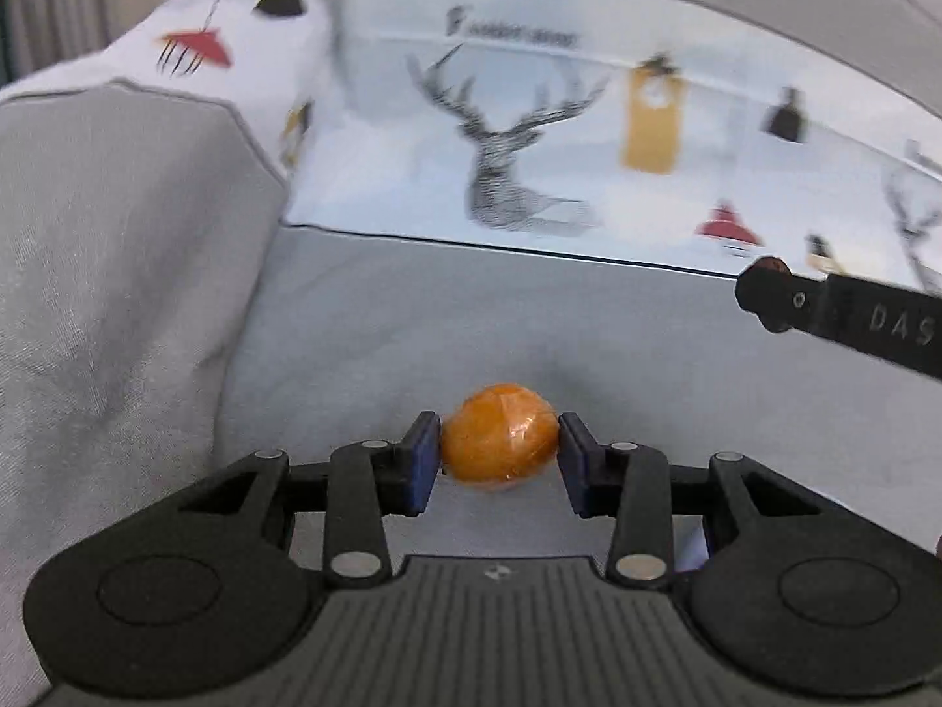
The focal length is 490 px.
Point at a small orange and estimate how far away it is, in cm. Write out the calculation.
Pixel: (503, 434)
Edges: (499, 384), (499, 482)
Size in the image = 482 − 384 = 98 px
True size ≈ 3.0 cm
Depth = focal length × true size ÷ size in the image = 490 × 3.0 ÷ 98 = 15.0 cm
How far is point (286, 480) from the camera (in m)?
0.09
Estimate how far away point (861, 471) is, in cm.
29.9
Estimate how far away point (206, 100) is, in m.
0.26
